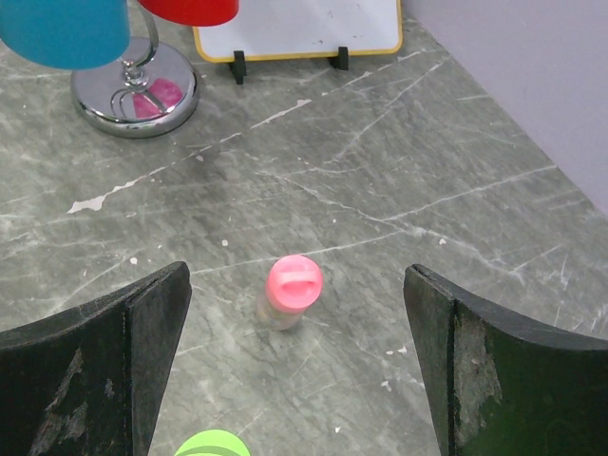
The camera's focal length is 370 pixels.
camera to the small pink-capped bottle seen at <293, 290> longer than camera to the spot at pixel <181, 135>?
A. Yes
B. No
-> B
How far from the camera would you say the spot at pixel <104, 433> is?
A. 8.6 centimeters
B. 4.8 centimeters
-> A
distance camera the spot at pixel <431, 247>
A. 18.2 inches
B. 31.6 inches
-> A
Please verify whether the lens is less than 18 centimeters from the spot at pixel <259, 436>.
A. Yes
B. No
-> B
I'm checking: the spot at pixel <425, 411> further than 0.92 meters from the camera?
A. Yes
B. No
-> B
